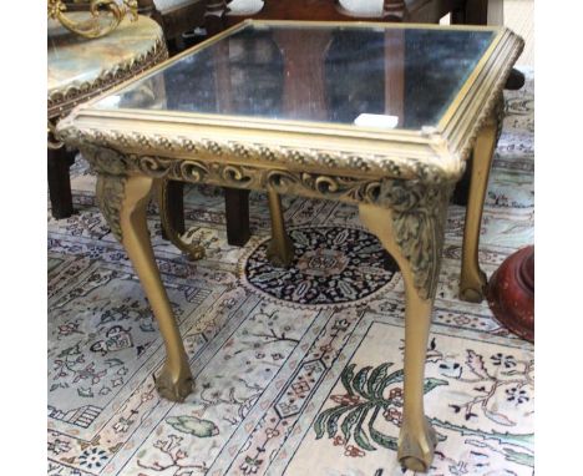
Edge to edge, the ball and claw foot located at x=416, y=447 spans 0.05 m.
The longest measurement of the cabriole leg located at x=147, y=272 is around 0.33 m.
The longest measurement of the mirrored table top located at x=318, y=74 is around 0.57 m.
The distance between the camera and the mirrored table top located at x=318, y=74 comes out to 1.49 m.
